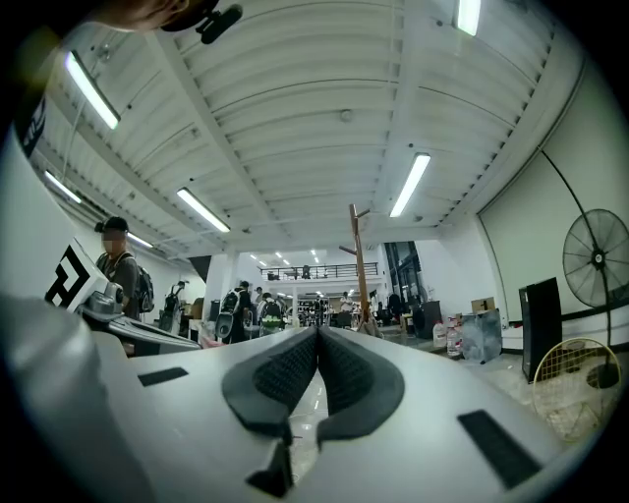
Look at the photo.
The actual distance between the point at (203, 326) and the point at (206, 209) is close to 301 centimeters.
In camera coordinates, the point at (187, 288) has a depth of 542 centimeters.
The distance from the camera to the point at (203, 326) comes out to 315 centimeters.
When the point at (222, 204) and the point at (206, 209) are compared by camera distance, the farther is the point at (222, 204).
